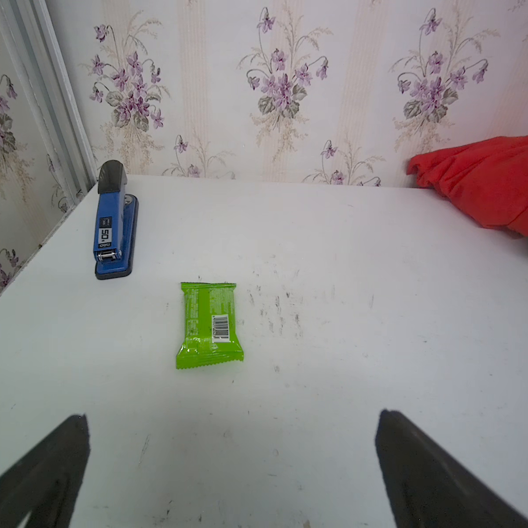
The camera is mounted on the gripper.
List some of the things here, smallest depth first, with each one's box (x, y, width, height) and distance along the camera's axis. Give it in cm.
1. green snack packet: [176, 282, 68, 87], 24.3 cm
2. blue stapler: [93, 160, 45, 120], 31.7 cm

